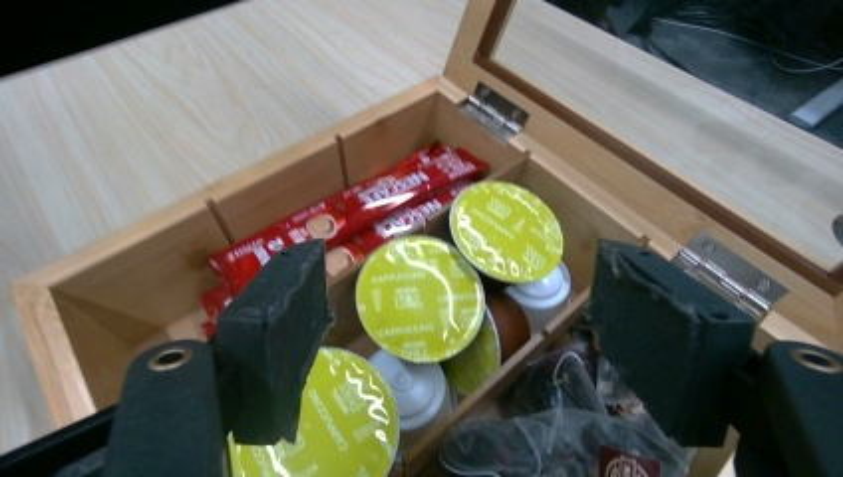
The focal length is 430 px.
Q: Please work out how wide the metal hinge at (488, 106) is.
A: about 2 cm
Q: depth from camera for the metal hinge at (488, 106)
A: about 24 cm
